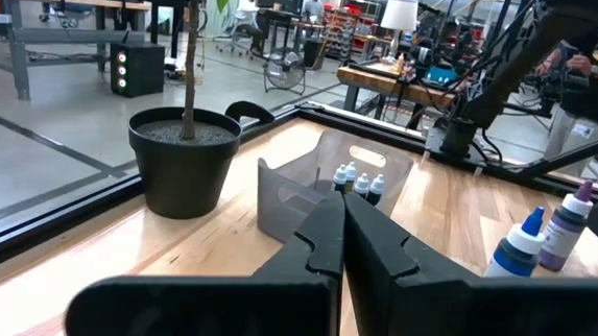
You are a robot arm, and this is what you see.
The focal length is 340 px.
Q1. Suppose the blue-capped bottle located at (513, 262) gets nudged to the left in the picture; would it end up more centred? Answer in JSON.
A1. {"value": "yes"}

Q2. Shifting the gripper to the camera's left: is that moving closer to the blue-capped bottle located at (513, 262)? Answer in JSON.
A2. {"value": "no"}

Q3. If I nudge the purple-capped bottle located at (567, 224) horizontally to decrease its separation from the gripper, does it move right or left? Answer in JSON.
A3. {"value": "left"}

